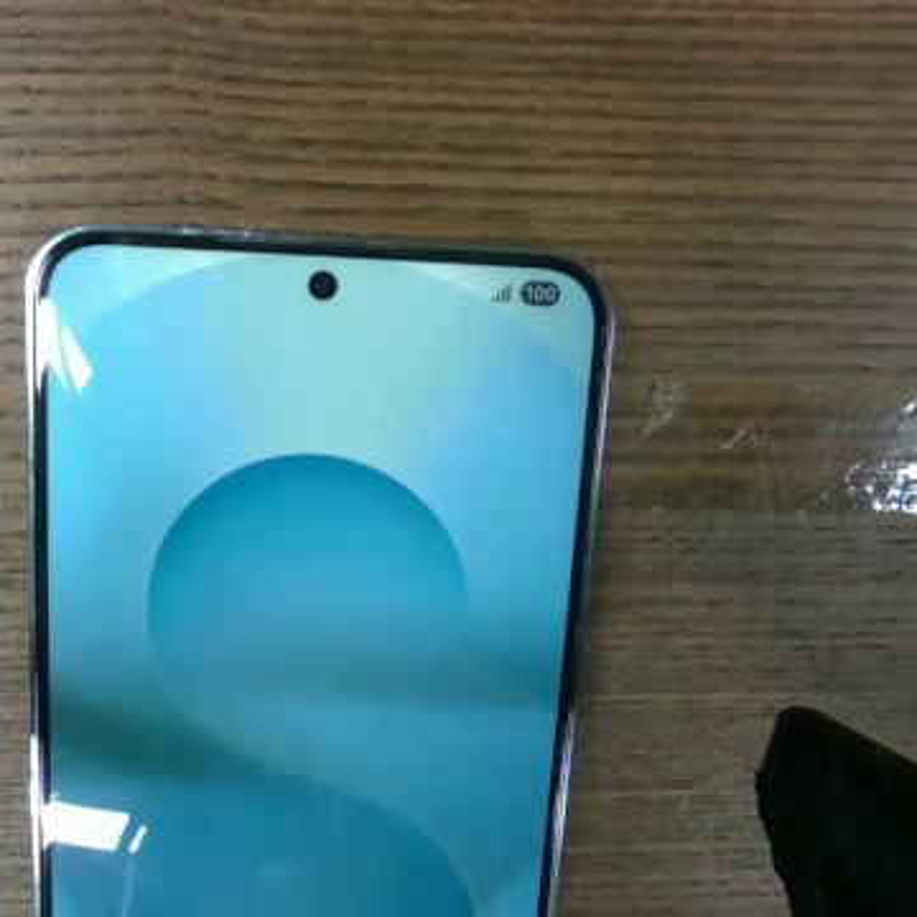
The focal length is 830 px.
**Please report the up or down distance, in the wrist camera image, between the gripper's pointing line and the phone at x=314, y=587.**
Up: 0.9 centimetres.

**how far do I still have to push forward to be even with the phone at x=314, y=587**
2.0 centimetres.

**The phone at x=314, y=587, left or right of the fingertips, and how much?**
Left: 0.6 centimetres.

